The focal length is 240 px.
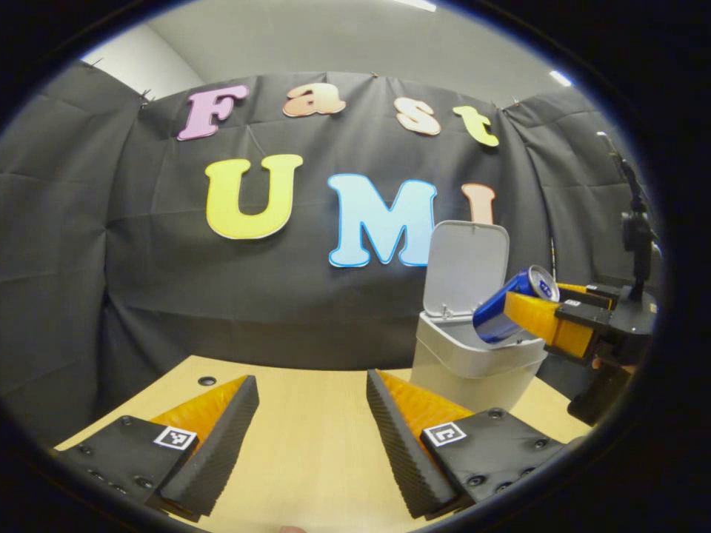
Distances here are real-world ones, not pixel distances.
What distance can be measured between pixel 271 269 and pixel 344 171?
449 mm

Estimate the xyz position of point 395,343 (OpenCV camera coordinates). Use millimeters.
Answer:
(144, 296, 767)

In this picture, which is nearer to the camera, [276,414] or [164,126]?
[276,414]

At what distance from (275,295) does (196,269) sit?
291 mm

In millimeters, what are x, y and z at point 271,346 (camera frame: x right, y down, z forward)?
(-269, 300, 704)

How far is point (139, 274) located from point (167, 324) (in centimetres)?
24.6

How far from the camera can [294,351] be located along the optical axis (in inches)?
28.25

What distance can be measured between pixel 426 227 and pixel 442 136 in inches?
20.22

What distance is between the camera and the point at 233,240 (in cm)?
68.0

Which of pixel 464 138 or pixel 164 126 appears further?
pixel 464 138

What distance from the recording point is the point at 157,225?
0.62 metres

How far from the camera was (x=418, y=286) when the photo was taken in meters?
0.78

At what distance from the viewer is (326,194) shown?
0.74m

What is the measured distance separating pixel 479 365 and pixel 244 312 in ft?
2.20

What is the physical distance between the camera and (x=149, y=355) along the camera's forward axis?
0.62 meters

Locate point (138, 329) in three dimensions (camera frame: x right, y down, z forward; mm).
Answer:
(-829, 281, 605)

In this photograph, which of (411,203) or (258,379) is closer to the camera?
(258,379)

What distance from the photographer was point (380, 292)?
2.475 feet

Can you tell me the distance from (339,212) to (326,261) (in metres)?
0.19

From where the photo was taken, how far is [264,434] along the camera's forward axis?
369 mm

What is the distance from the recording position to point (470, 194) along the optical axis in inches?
34.38
